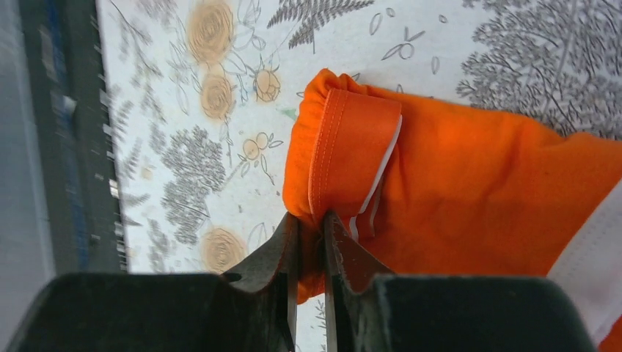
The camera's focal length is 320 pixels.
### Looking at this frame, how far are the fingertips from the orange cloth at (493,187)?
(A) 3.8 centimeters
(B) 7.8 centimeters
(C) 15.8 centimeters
B

